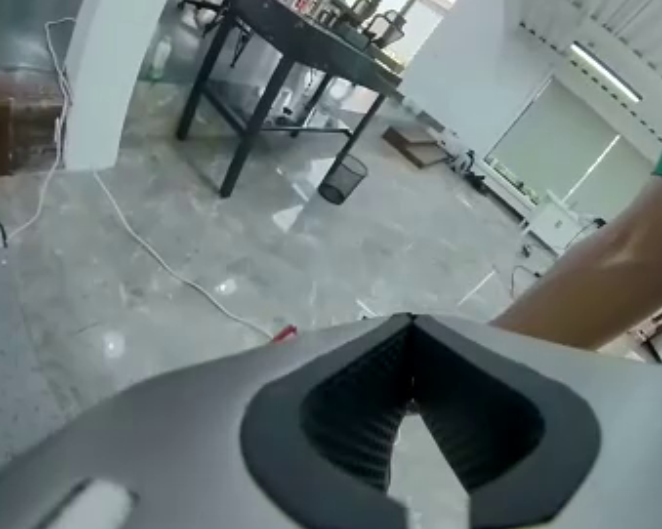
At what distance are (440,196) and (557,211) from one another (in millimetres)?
2302

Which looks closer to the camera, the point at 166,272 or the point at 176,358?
the point at 176,358

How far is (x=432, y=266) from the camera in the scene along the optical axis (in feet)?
6.48

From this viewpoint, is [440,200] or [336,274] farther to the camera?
[440,200]

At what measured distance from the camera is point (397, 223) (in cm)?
214.5

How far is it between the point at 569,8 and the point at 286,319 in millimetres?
4298

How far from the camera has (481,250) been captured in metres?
2.69

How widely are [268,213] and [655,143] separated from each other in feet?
19.90

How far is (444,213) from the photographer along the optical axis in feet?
9.32

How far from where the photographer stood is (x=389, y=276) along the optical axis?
1.66 m

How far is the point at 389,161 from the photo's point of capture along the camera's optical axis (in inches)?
120.70

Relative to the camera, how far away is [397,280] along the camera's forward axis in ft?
5.48

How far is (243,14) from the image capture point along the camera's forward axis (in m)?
0.93

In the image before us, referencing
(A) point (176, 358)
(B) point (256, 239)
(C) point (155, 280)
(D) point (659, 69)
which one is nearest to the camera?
(A) point (176, 358)

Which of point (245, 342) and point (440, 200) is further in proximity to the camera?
point (440, 200)

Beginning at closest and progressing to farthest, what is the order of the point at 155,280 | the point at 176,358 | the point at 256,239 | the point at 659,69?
the point at 176,358 < the point at 155,280 < the point at 256,239 < the point at 659,69

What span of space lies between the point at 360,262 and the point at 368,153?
1.68m

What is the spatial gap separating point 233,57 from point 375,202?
141.1 cm

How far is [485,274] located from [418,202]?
0.91 m

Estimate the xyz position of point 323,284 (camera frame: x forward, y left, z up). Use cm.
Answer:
(136.4, 3.5, -8.6)

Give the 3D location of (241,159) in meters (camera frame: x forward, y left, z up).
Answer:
(1.216, 0.392, 0.423)

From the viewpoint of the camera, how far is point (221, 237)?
4.030 ft

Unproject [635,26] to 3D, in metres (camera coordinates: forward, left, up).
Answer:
(1.275, -2.957, 2.201)
